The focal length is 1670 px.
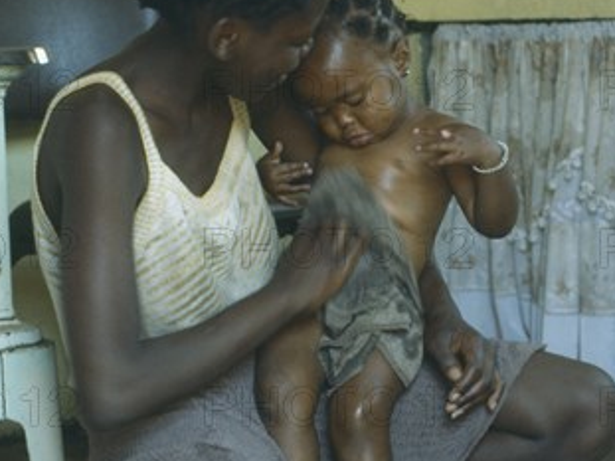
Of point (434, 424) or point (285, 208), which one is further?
point (285, 208)

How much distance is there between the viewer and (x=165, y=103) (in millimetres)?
2488

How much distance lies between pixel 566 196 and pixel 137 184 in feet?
5.48

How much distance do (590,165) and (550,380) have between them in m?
1.11

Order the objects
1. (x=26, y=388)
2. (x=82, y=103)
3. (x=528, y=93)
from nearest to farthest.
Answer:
1. (x=82, y=103)
2. (x=26, y=388)
3. (x=528, y=93)

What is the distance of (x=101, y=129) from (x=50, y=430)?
688 millimetres

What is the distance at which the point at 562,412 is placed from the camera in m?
2.77

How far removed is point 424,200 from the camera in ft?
9.28

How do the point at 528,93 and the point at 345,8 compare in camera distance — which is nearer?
the point at 345,8

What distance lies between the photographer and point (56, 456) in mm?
2857

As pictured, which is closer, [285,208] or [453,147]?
[453,147]

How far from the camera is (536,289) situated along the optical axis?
12.9 ft

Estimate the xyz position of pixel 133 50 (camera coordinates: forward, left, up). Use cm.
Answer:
(252, 26, 27)

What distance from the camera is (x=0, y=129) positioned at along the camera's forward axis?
2.81m

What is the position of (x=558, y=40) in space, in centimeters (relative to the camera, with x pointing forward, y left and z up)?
(386, -58, 44)

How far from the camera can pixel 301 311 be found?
7.91 ft

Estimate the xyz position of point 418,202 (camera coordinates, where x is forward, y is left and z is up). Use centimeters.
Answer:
(283, -19, 5)

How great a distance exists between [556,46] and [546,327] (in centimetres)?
65

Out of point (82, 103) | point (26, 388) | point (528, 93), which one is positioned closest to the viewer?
point (82, 103)

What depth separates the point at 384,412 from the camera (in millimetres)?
2604

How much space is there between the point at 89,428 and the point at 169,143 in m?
0.43

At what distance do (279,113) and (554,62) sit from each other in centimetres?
123

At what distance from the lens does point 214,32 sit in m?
2.39
